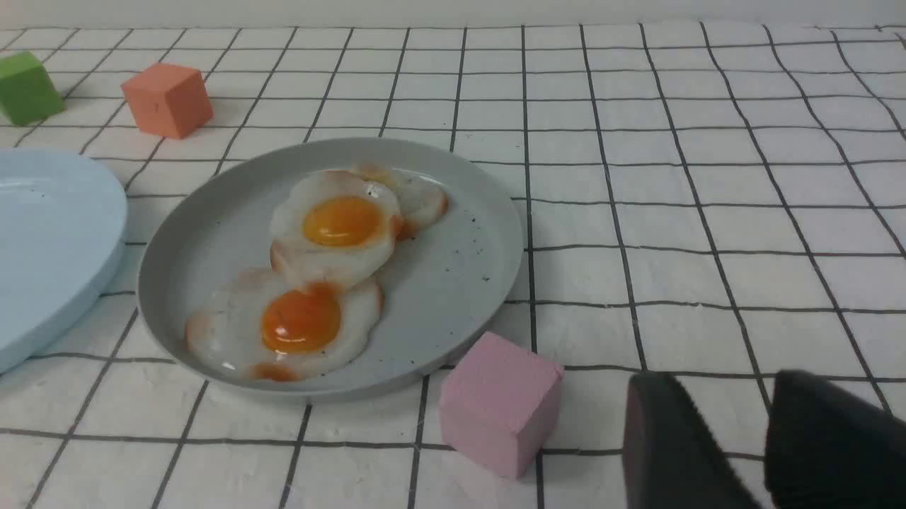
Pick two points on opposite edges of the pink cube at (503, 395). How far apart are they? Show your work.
Real span ≈ 4.7 cm
Endpoints: (470, 457), (528, 351)
Span in the image = √((528 − 470)² + (457 − 351)²) = 121 px
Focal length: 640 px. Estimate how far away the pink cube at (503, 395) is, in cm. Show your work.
Depth = focal length × real span ÷ span in the image = 640 × 4.7 ÷ 121 = 24.9 cm
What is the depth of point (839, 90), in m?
0.449
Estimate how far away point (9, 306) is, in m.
0.319
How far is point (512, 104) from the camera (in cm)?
45.2
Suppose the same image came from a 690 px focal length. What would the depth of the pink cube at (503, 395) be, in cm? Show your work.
Depth = focal length × real span ÷ span in the image = 690 × 4.7 ÷ 121 = 26.8 cm
